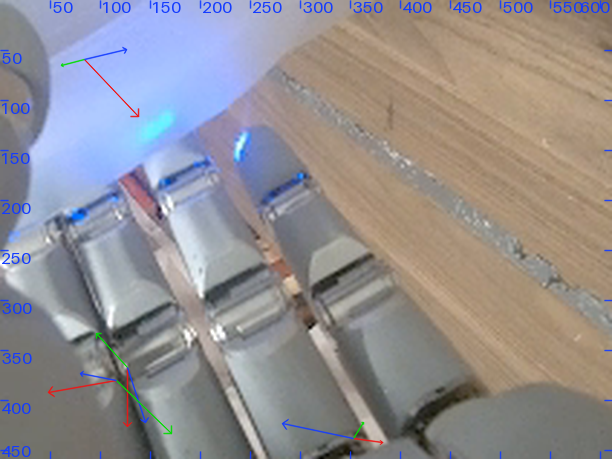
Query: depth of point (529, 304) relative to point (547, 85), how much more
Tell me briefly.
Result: 0.09 m behind.
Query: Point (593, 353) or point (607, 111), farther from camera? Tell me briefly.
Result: Point (593, 353) is the farther one.
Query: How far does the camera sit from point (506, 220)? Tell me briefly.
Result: About 0.40 m from the camera.
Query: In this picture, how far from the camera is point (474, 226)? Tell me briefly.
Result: 0.43 m from the camera.
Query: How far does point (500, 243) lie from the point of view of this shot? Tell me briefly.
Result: Around 0.41 m.
